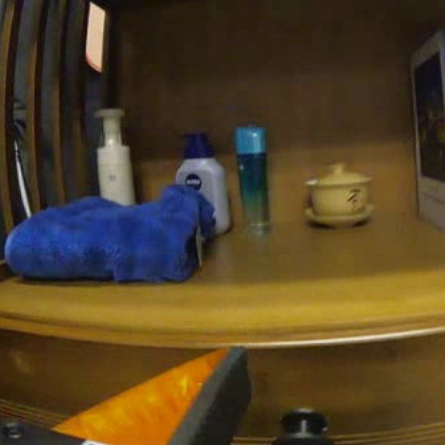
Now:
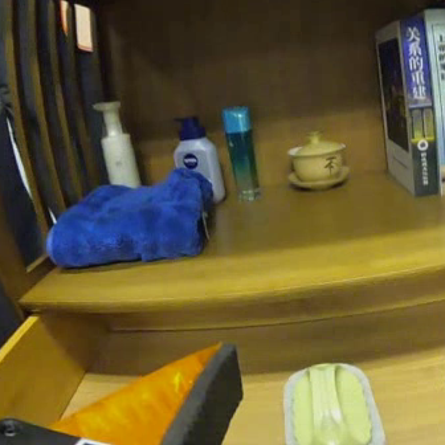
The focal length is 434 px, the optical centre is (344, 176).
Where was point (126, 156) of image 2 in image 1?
[121, 170]
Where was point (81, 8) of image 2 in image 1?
[96, 8]
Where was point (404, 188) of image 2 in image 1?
[439, 228]
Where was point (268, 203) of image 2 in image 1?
[279, 239]
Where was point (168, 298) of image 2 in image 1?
[127, 327]
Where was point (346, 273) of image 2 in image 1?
[370, 314]
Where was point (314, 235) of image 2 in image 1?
[329, 270]
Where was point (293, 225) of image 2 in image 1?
[306, 261]
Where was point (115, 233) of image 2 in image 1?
[85, 240]
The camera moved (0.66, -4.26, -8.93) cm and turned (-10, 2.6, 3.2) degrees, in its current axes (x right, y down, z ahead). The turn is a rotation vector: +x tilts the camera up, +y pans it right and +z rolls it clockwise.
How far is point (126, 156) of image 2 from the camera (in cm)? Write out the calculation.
In image 1: (121, 170)
Lens distortion: too large to triangulate
Depth by eye ≈ 56.7 cm
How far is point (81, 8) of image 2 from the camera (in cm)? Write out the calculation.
In image 1: (96, 8)
Lens distortion: too large to triangulate
Depth by eye ≈ 53.4 cm
